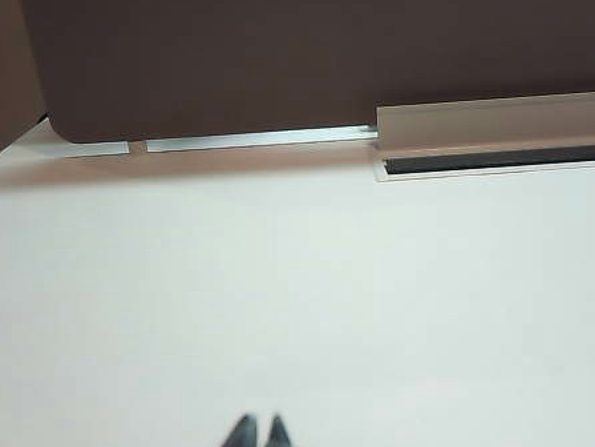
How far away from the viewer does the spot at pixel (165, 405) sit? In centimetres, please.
37.5 centimetres.
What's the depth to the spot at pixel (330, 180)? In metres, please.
Looks like 0.691 metres.
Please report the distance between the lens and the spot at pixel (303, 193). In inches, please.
Estimated at 26.1 inches.
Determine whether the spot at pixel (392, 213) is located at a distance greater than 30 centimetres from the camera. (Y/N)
Y.
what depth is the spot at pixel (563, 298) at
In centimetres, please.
The spot at pixel (563, 298) sits about 44.1 centimetres away.
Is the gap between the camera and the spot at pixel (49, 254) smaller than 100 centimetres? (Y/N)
Y.
